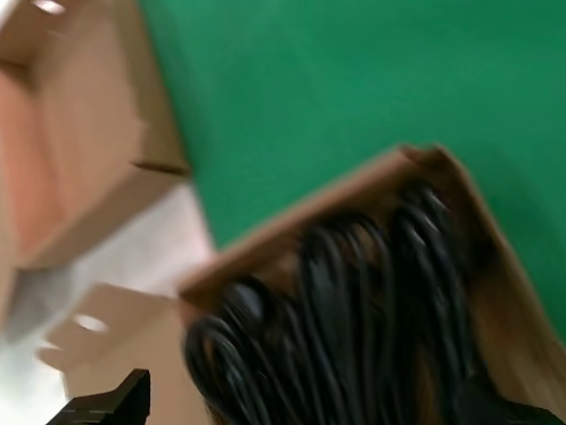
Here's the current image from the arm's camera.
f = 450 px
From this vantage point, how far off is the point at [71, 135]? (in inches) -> Around 17.7 in.
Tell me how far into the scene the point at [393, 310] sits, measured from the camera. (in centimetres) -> I'd estimate 22.3 cm.
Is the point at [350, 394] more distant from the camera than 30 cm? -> no
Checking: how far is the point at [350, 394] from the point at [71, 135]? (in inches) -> My estimate is 14.9 in.
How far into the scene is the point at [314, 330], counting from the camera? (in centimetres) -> 24.4 cm or so.
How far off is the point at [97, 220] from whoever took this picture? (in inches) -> Roughly 14.3 in.
